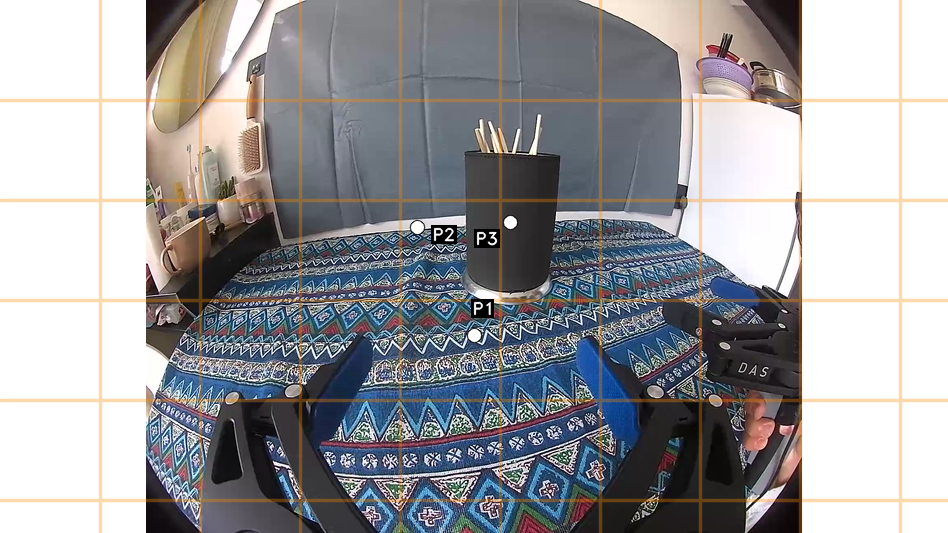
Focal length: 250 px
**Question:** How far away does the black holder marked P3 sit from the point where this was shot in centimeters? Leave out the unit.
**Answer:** 24.8

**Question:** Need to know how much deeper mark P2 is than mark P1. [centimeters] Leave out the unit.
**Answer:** 29.5

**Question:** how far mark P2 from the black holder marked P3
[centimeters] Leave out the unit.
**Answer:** 32.9

